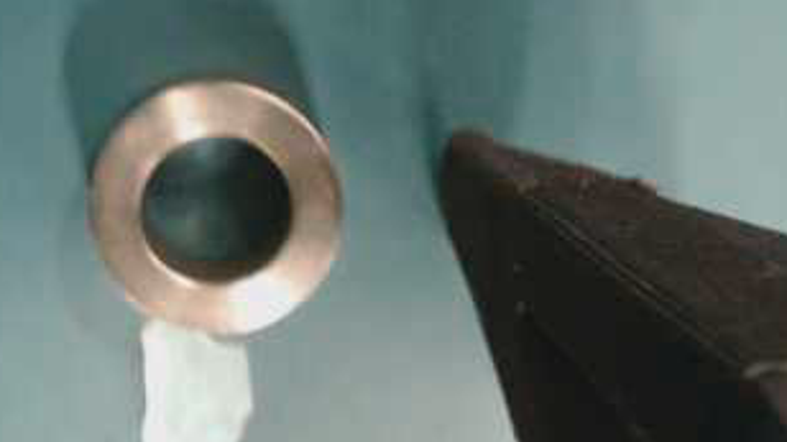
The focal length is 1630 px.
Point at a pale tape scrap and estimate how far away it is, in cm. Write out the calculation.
Position in the image: (190, 399)
Opposite edges: (144, 402), (251, 402)
Apparent size = 251 - 144 = 107 px
Physical size: about 1.0 cm
Distance from the camera = focal length * physical size / apparent size = 1630 * 1.0 / 107 = 15.2 cm
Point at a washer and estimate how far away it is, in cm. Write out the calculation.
Position in the image: (215, 203)
Opposite edges: (215, 80), (215, 333)
Apparent size = 333 - 80 = 253 px
Physical size: about 2.3 cm
Distance from the camera = focal length * physical size / apparent size = 1630 * 2.3 / 253 = 14.8 cm
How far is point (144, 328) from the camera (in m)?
0.15
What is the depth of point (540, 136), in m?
0.15
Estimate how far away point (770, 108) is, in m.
0.15
